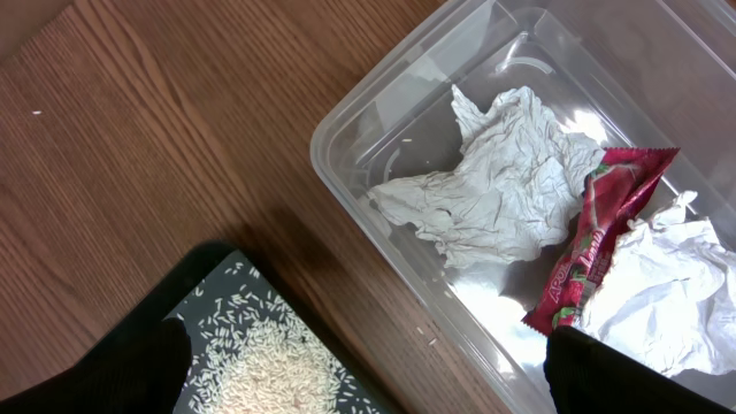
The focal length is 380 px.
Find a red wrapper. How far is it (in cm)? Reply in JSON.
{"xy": [592, 235], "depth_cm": 21.6}
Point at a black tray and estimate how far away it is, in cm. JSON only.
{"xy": [207, 286], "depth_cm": 27.6}
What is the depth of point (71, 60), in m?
0.302
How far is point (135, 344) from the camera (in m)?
0.076
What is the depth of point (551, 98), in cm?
27.1
